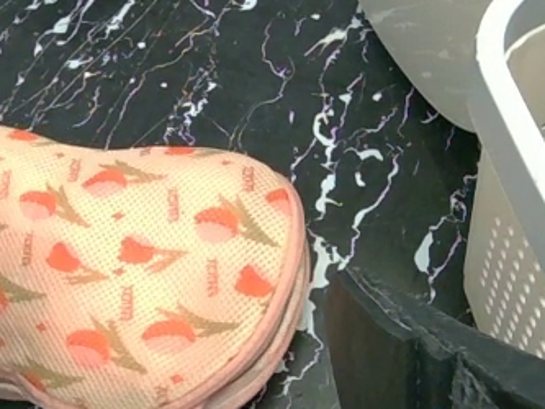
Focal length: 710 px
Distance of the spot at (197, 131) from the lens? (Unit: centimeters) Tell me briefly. The spot at (197, 131) lies at roughly 50.2 cm from the camera.
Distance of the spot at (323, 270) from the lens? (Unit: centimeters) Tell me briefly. The spot at (323, 270) lies at roughly 43.7 cm from the camera.
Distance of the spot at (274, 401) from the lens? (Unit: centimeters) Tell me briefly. The spot at (274, 401) lies at roughly 40.0 cm from the camera.
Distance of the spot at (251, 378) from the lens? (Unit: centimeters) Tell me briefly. The spot at (251, 378) lies at roughly 38.1 cm from the camera.
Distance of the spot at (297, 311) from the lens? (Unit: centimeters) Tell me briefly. The spot at (297, 311) lies at roughly 40.2 cm from the camera.
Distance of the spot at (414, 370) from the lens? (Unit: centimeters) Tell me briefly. The spot at (414, 370) lies at roughly 10.6 cm from the camera.
